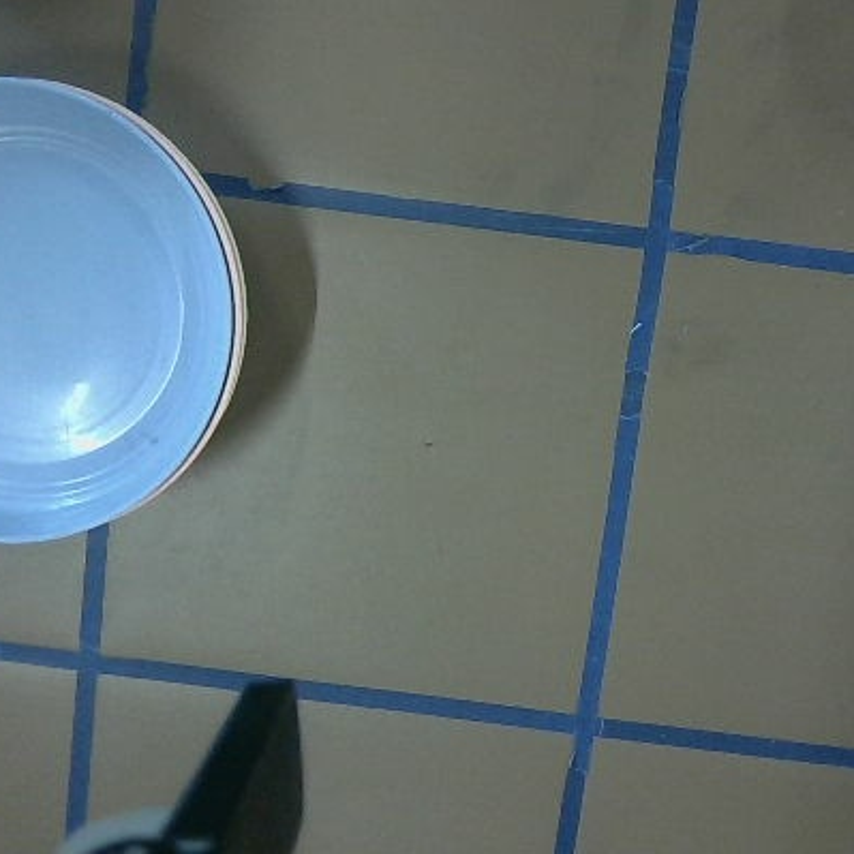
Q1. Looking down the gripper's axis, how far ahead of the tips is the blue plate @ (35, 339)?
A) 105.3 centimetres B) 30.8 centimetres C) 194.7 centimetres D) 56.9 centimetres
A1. B

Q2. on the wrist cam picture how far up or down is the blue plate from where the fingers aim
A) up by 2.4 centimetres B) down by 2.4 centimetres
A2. A

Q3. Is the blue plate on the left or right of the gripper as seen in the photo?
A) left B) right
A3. A

